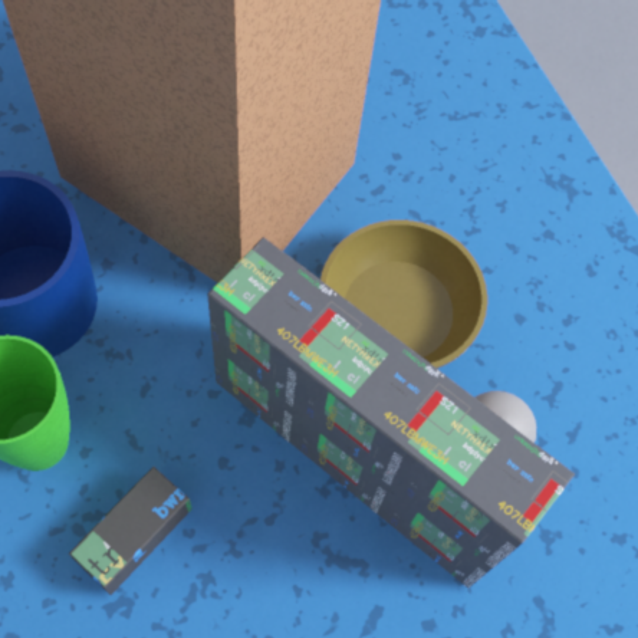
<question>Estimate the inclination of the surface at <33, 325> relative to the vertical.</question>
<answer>approx. 1°</answer>
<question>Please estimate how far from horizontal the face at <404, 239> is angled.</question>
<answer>approx. 64°</answer>
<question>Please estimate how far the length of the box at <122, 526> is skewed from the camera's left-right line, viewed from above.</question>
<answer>approx. 49°</answer>
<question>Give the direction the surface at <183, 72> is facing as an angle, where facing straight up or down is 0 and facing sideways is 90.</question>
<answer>approx. 90°</answer>
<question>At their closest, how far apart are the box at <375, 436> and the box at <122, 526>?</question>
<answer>approx. 2.3 inches</answer>
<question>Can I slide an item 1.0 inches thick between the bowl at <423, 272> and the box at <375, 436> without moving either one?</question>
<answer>no</answer>
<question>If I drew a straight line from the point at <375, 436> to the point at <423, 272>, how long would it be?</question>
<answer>approx. 6.5 inches</answer>
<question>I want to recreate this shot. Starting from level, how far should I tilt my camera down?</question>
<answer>approx. 66°</answer>
